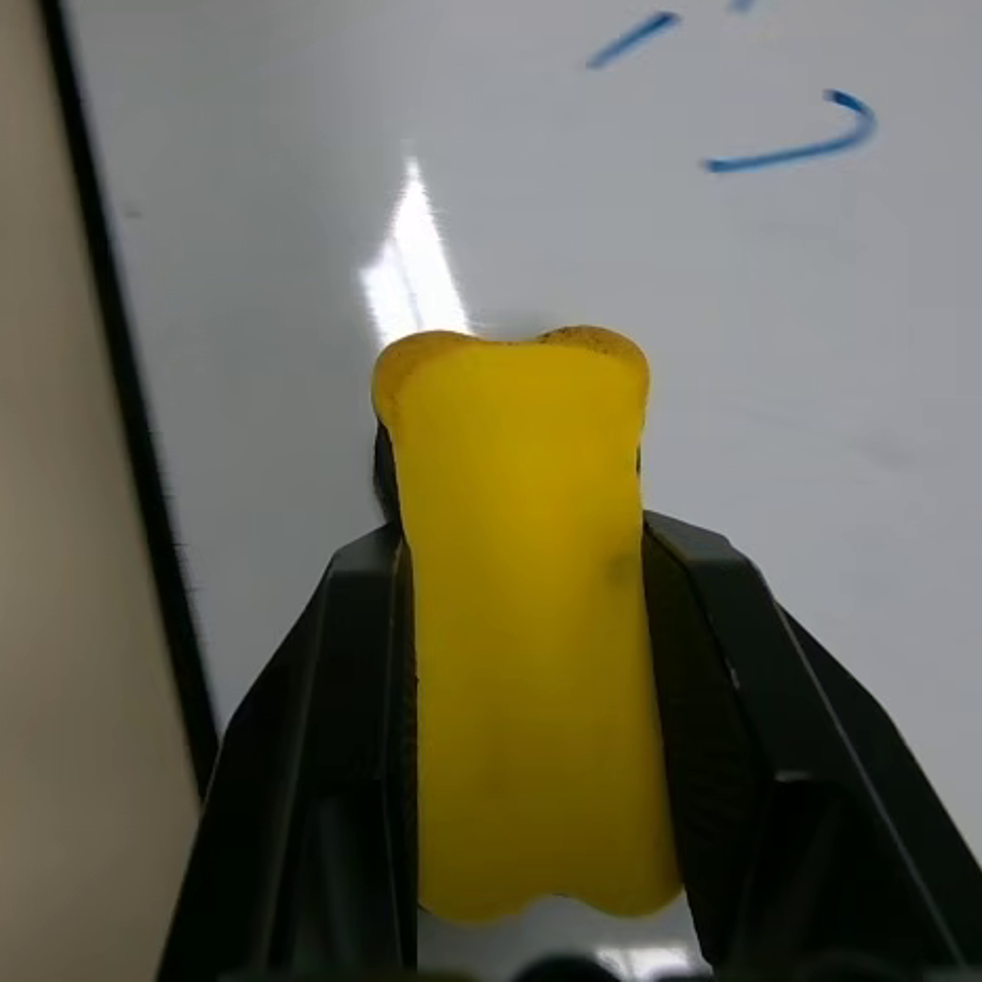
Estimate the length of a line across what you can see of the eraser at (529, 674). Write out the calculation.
True size ≈ 5.8 cm
Edges: (509, 341), (543, 896)
Size in the image = √((543 - 509)² + (896 - 341)²) = 556 px
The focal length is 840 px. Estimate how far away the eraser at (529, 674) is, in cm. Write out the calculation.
Distance = focal length · true size / size in the image = 840 · 5.8 / 556 = 8.8 cm
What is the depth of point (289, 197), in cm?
13.6
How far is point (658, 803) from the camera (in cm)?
8.3
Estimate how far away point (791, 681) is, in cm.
6.7
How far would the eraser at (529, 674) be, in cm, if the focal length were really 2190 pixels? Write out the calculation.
Distance = focal length · true size / size in the image = 2190 · 5.8 / 556 = 22.8 cm
